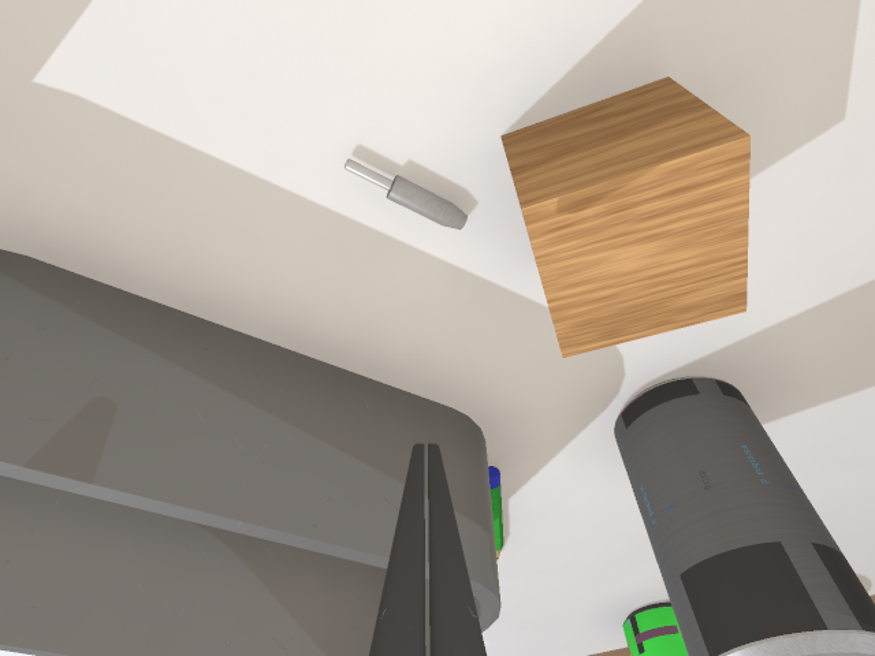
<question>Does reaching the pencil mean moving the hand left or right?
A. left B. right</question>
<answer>B. right</answer>
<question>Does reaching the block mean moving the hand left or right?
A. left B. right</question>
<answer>B. right</answer>
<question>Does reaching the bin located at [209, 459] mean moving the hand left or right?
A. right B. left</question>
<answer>B. left</answer>
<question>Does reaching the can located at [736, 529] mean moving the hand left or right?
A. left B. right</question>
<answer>B. right</answer>
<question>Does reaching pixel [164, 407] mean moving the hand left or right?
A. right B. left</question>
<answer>B. left</answer>
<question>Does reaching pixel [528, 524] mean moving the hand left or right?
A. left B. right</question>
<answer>B. right</answer>
